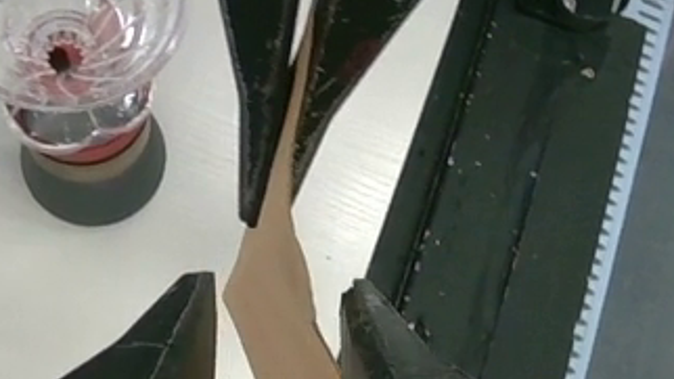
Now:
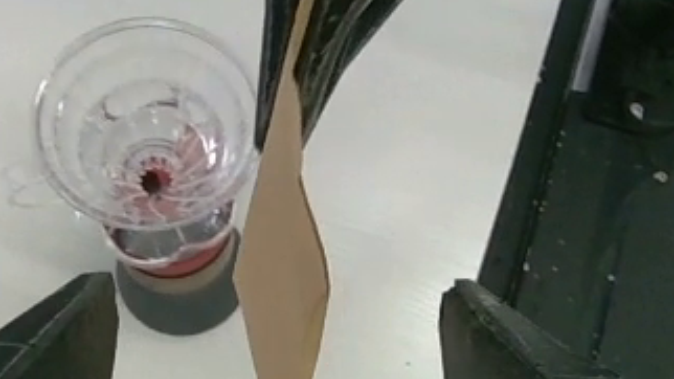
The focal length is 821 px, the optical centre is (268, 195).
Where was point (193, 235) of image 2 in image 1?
[106, 119]
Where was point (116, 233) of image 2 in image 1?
[20, 114]
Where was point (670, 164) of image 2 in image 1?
[598, 60]
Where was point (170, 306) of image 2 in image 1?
[77, 195]
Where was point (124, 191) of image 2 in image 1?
[29, 68]
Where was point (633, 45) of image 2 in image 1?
out of view
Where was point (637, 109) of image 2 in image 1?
[569, 2]
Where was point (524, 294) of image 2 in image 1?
[446, 189]
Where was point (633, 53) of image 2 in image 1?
out of view
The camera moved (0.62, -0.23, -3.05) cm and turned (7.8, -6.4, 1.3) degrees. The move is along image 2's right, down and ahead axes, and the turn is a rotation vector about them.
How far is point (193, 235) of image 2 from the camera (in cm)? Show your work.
Same point in image 1: (106, 119)
Lens distortion: small
Without the rotation = (106, 119) rotated by (-7.8, 6.4, -1.3) degrees = (200, 234)
Shift in x = 200 - 193 = 7 px, too small to triangulate
Estimated depth ≈ 42.2 cm
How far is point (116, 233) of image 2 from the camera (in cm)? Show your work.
Same point in image 1: (20, 114)
Lens distortion: small
Without the rotation = (20, 114) rotated by (-7.8, 6.4, -1.3) degrees = (118, 231)
Shift in x = 118 - 116 = 2 px, too small to triangulate
Estimated depth ≈ 43.1 cm
